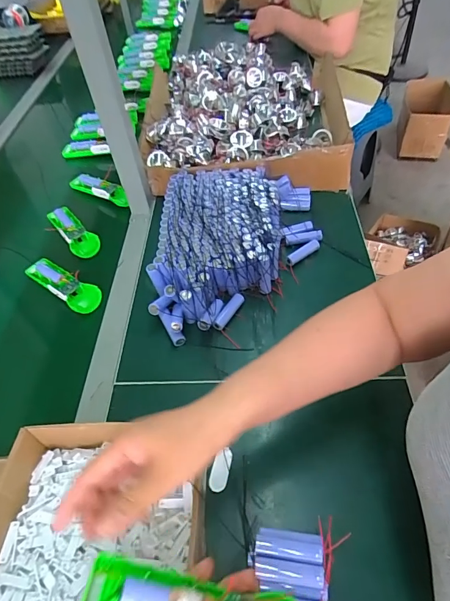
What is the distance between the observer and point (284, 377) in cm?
34.4

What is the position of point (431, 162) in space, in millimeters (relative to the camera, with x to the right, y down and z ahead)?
(1226, -817, 2256)

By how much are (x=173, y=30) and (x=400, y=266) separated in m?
1.365

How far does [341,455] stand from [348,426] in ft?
0.116

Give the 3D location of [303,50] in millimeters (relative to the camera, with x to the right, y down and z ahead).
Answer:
(274, -867, 1341)

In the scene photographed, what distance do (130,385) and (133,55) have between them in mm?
1298

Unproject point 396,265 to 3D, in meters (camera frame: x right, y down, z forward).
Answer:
(0.464, -0.094, 1.023)

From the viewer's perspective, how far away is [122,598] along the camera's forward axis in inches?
9.83

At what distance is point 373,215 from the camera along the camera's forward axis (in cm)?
195.2

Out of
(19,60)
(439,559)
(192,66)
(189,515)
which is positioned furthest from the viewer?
(19,60)

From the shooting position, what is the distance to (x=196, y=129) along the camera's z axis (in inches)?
33.25

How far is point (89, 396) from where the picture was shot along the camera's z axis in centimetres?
51.9

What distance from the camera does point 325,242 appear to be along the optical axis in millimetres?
677

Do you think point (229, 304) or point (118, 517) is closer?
point (118, 517)

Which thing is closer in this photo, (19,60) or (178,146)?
(178,146)

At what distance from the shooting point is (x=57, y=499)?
1.330 feet

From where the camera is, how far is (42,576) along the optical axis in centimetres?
35.9

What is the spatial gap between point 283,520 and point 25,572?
26.0 centimetres

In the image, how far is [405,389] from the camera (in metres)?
0.454

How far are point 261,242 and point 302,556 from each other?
41.5 centimetres

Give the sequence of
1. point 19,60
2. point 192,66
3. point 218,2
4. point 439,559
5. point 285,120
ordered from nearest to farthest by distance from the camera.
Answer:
point 439,559 → point 285,120 → point 192,66 → point 19,60 → point 218,2

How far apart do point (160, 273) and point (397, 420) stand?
14.80 inches

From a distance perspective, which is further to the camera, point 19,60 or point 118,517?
point 19,60
